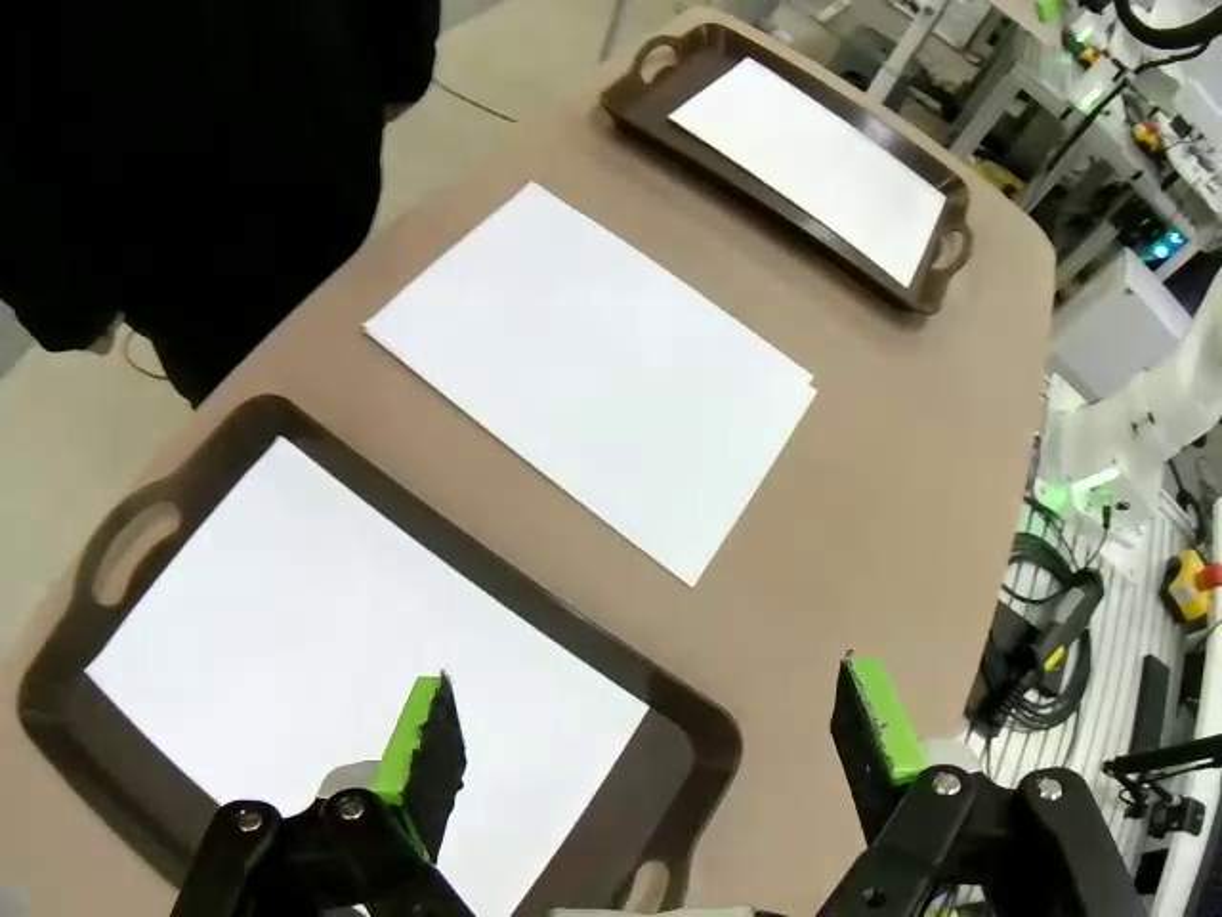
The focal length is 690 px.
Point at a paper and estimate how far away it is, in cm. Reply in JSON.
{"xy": [587, 358], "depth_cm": 51.1}
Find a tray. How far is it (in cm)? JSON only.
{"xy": [673, 67], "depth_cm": 68.8}
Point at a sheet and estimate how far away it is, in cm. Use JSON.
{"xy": [753, 115], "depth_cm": 69.0}
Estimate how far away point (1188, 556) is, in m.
0.780
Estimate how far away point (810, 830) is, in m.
0.417
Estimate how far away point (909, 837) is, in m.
0.082
